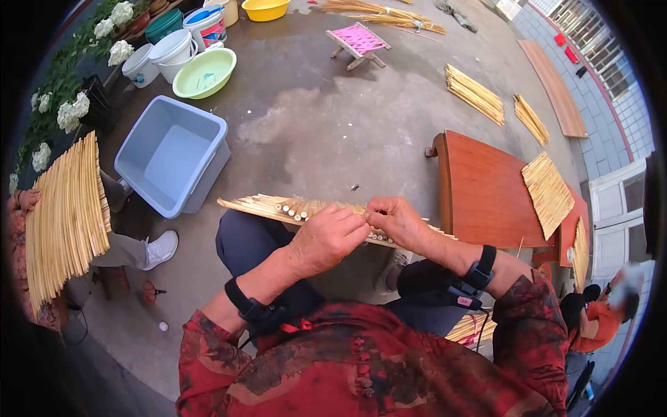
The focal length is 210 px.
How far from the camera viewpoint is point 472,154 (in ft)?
2.404

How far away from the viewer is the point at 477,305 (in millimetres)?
243

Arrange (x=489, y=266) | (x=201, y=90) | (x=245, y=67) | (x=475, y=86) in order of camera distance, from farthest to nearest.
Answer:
(x=475, y=86) > (x=245, y=67) > (x=201, y=90) > (x=489, y=266)

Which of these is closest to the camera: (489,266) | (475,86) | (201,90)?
(489,266)

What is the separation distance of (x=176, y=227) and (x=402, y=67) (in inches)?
55.45

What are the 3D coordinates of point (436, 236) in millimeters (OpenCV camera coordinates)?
(139, 41, 267)

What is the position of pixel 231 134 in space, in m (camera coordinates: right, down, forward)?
(-0.445, -0.311, 0.814)

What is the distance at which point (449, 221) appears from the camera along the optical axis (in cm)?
67.1

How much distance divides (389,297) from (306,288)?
0.430 m

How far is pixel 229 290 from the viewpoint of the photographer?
10.32 inches

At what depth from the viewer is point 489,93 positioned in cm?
102.2

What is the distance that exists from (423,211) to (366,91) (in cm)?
62.9

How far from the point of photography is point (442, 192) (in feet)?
2.430

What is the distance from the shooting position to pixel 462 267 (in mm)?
242

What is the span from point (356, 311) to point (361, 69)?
1.108 meters

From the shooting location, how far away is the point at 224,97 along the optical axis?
85.0 cm

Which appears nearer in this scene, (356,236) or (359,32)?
(356,236)

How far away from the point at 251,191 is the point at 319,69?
2.305ft

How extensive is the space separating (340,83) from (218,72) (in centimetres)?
65.4

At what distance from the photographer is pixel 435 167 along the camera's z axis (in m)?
0.912

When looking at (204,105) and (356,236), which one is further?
(204,105)

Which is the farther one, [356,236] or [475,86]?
[475,86]

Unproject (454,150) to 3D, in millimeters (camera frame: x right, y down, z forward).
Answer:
(470, -220, 717)
